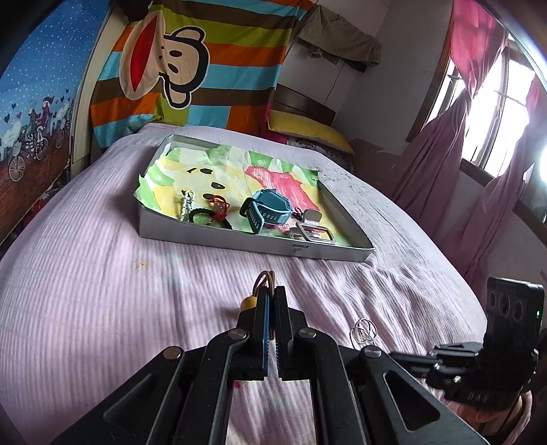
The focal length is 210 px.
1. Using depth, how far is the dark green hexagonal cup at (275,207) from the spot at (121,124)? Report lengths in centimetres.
I can't see the dark green hexagonal cup here.
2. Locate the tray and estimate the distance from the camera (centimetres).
(218,239), 21.0 cm
